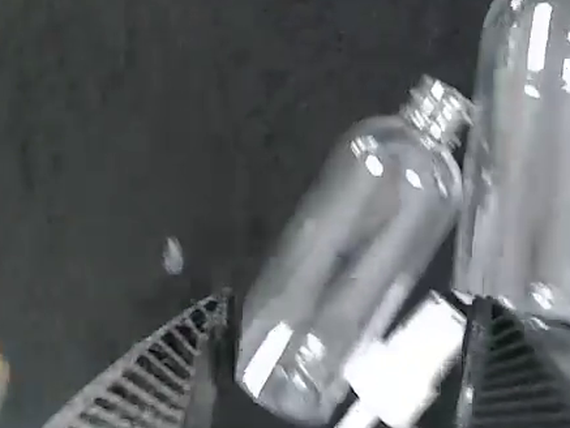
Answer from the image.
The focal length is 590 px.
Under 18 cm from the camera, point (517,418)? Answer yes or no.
yes

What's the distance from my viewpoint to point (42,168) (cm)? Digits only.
27.1

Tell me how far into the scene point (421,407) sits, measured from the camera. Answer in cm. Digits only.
19.6

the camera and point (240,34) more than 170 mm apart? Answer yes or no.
yes

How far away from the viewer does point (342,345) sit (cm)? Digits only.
19.5

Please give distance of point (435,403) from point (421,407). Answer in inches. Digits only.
0.2

